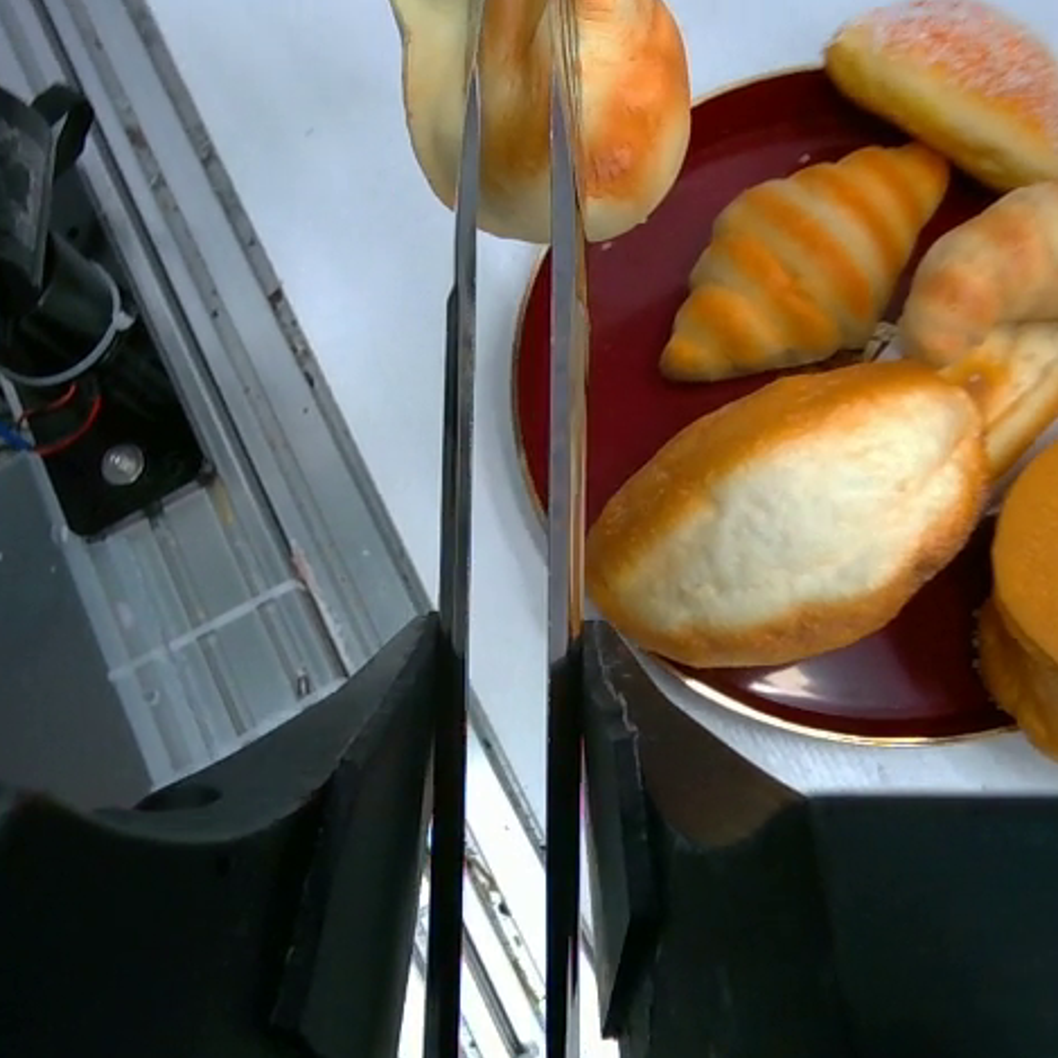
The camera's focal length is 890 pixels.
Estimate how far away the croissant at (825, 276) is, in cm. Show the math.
True size ≈ 8.0 cm
Endpoints: (716, 220), (886, 308)
Size in the image = sqrt((886 - 716)^2 + (308 - 220)^2) = 191 px
Distance from the camera = focal length * true size / size in the image = 890 * 8.0 / 191 = 37.3 cm
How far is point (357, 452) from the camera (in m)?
0.408
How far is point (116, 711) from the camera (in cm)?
38.6
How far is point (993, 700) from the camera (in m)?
0.346
